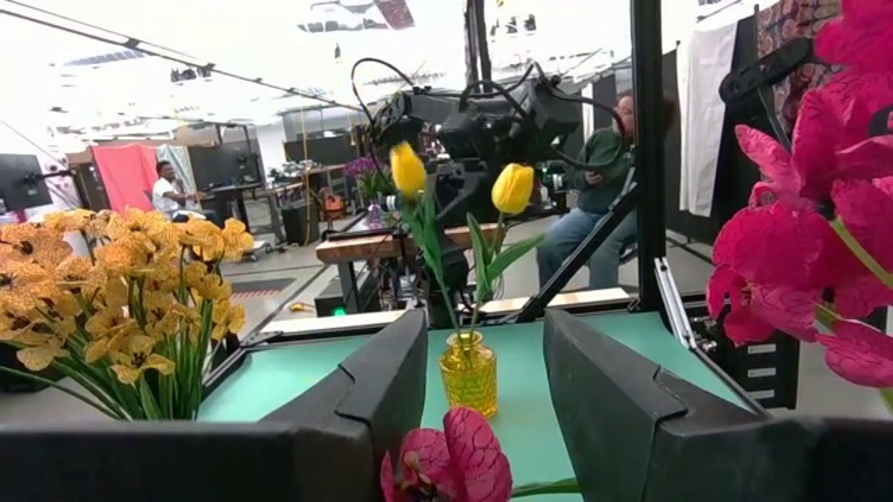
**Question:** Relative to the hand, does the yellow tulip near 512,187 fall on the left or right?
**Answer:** Right.

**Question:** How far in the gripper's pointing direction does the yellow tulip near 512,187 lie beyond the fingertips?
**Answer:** Around 0.354 meters.

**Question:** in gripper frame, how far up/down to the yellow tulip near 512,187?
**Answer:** 0.036 meters down.

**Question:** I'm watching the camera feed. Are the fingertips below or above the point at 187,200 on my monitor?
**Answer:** Below.

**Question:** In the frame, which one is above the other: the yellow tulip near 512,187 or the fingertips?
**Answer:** The yellow tulip near 512,187.

